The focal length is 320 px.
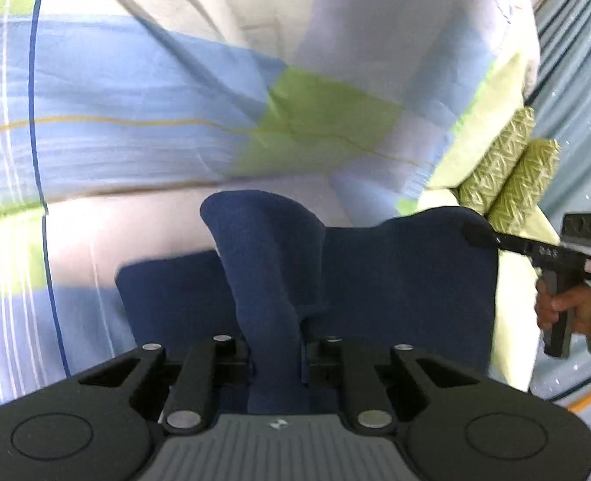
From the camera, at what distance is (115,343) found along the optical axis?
0.174m

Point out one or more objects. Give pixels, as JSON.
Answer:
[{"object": "grey curtain", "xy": [584, 74]}, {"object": "bedsheet", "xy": [151, 117]}, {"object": "dark blue garment", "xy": [389, 287]}]

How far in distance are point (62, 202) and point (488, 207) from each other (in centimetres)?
95.0

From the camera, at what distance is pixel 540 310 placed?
0.860 feet

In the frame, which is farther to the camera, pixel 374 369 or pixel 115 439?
pixel 374 369

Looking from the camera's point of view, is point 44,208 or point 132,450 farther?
point 44,208

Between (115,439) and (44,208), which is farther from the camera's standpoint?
(44,208)

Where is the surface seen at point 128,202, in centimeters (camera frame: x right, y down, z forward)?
(-13.6, -3.3, 23.7)

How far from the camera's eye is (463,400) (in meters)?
0.061

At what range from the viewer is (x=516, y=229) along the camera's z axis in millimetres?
746

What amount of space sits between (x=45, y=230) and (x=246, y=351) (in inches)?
7.49

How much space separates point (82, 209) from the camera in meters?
0.210

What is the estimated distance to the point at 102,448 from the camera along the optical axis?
0.043m

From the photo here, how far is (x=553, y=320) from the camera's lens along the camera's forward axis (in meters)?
0.247

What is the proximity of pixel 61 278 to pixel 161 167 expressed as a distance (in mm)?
113

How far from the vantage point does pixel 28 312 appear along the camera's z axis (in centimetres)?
14.7

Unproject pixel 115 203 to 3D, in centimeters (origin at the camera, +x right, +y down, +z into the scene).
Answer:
(-14.4, -3.1, 23.0)

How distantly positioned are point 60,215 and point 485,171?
0.884 meters
